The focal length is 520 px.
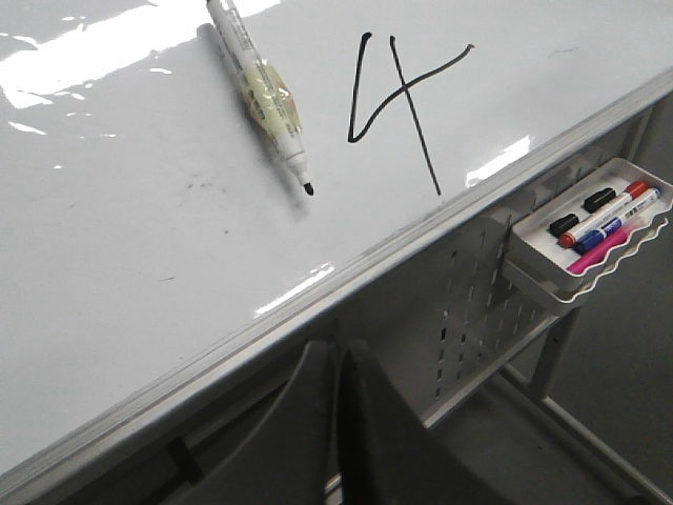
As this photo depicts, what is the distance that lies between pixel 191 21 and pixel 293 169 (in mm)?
111

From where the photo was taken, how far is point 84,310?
27.5 cm

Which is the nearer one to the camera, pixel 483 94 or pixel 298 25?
pixel 298 25

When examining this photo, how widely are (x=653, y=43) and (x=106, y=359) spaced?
51.1 cm

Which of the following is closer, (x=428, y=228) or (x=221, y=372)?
(x=221, y=372)

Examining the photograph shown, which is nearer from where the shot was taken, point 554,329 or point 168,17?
point 168,17

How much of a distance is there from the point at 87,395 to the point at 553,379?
93.6cm

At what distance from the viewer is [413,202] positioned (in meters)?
0.357

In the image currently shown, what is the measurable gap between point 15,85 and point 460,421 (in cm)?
108.3

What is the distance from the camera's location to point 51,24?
289 mm

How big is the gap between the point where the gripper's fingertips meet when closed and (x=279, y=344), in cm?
19.7

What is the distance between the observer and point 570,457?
42.13 inches

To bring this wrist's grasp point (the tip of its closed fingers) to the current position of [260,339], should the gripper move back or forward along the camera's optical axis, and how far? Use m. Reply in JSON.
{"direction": "forward", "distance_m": 0.186}

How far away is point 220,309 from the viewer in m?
0.300

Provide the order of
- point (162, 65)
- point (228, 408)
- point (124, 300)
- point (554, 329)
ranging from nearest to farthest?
1. point (124, 300)
2. point (162, 65)
3. point (228, 408)
4. point (554, 329)

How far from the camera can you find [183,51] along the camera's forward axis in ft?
1.029

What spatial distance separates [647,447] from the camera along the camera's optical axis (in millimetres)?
1072

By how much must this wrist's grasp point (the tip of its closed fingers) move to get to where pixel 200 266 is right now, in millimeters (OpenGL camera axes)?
(-79, 13, -184)

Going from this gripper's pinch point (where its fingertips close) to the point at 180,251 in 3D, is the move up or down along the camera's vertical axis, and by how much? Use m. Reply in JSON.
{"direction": "up", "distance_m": 0.021}

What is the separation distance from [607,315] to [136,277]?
1.126 m

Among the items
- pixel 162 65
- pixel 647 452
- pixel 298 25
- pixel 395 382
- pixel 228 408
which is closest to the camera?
pixel 162 65

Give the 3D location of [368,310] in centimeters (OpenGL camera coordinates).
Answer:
(2.7, -6.9, -45.0)

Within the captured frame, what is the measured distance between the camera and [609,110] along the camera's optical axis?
0.437 meters

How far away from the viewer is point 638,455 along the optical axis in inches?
42.08

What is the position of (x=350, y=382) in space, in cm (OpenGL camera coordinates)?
(0.2, -2.7, -9.4)

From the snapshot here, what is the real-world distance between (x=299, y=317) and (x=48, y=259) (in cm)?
13.9

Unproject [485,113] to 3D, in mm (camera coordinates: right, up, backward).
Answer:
(111, 89, -391)
